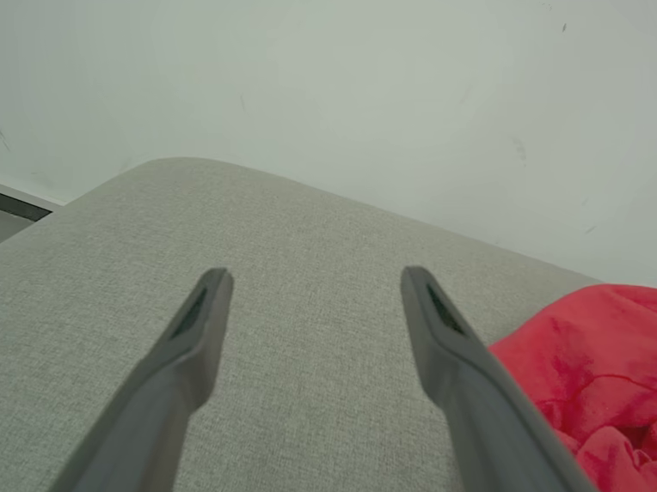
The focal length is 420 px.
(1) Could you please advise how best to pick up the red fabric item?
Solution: Pinch a fold and lift gently
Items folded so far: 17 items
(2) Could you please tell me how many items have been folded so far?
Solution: 17 items
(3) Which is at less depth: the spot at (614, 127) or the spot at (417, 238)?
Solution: the spot at (417, 238)
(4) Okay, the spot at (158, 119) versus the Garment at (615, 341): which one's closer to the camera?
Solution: the Garment at (615, 341)
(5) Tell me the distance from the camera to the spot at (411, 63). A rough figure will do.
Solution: 0.61 meters
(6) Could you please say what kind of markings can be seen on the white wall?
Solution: A few small scuffs and marks
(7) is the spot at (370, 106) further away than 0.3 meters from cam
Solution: yes
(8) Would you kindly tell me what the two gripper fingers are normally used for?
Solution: They are normally used to grasp and hold objects.
